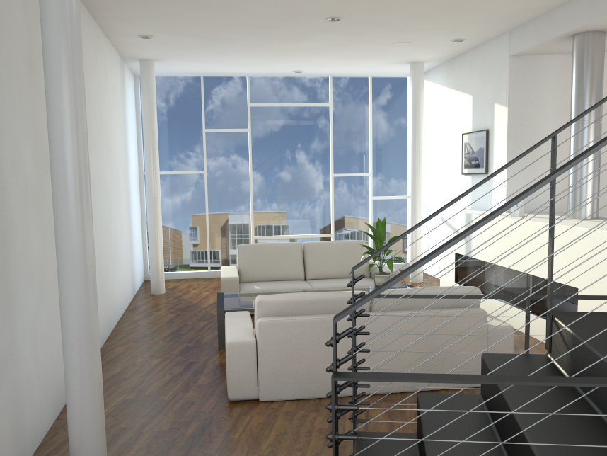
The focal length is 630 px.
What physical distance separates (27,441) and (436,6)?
3848mm

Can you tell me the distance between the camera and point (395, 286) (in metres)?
5.16

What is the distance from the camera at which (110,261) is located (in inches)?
200

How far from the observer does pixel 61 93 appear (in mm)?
2434

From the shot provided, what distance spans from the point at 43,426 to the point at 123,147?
3710mm

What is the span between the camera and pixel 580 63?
465cm

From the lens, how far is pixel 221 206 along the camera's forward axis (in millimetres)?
7668

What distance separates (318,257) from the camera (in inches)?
238

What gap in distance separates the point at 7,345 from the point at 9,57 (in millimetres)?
1202

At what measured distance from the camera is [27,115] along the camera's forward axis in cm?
291

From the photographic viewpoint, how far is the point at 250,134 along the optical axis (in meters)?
7.63

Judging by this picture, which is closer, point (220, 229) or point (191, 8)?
point (191, 8)

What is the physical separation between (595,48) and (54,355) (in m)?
4.15

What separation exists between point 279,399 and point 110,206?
260 centimetres

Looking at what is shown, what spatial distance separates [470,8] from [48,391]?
12.6 feet

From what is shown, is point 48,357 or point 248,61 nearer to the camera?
point 48,357

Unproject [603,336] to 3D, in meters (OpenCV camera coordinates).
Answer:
(0.96, 0.35, 2.00)

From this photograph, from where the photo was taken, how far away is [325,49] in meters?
6.07

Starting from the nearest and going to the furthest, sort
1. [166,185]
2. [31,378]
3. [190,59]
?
[31,378] < [190,59] < [166,185]

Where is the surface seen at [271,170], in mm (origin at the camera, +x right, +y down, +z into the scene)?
(-395, -705, 7728)

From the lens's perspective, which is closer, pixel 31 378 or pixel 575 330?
pixel 575 330

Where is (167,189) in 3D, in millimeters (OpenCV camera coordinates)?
(-1635, -461, 7553)

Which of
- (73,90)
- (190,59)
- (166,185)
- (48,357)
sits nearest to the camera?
(73,90)
